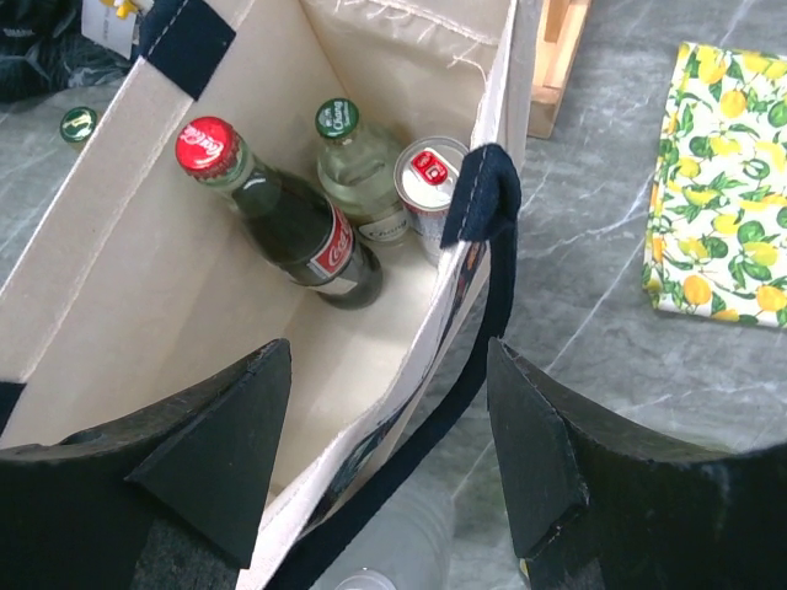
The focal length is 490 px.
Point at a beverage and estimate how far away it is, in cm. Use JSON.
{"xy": [299, 230], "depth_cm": 27.5}
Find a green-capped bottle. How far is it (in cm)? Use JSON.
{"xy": [80, 122], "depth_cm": 29.2}
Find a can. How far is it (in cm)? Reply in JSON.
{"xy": [427, 169], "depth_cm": 30.6}
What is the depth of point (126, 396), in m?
0.268
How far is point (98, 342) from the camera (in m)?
0.236
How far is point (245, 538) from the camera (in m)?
0.107
